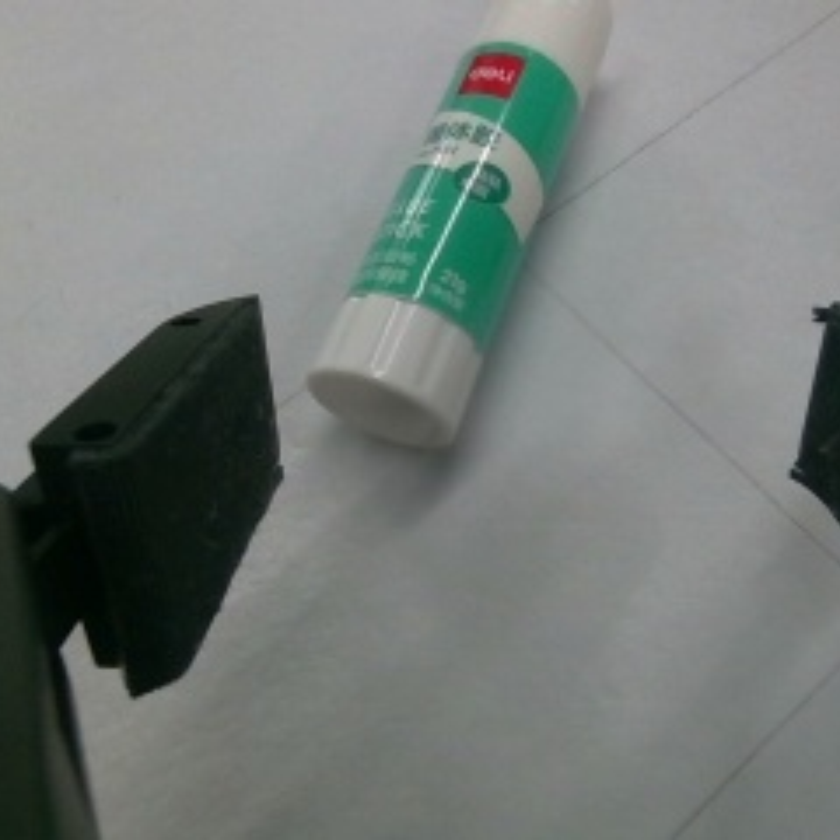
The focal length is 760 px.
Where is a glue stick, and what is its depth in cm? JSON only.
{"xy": [393, 376], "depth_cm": 11.2}
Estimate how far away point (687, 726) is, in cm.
11.1
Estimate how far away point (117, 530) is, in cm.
7.2
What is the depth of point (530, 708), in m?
0.11
